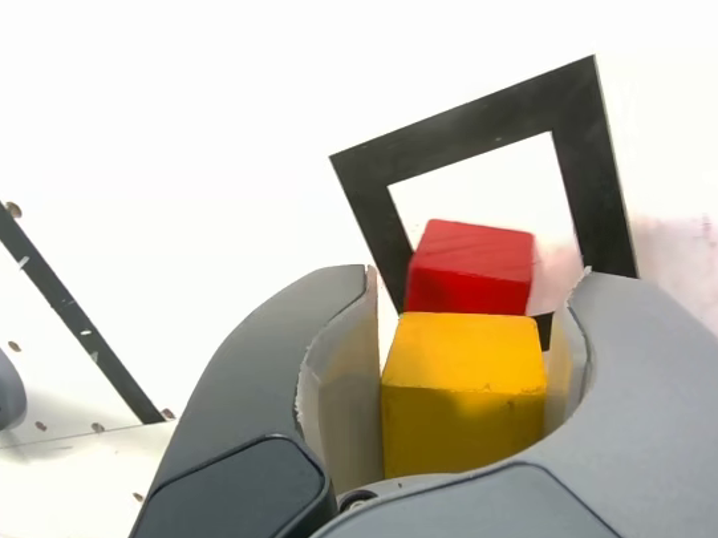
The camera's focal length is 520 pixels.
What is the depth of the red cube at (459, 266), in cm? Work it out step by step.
Real size ~ 4.1 cm
Edges: (409, 264), (533, 271)
Apparent size = sqrt((533 - 409)**2 + (271 - 264)**2) = 124 px
Depth = focal length * real size / apparent size = 520 * 4.1 / 124 = 17.2 cm
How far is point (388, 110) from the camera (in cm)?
18.5
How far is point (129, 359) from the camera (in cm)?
29.2
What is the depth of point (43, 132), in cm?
22.6
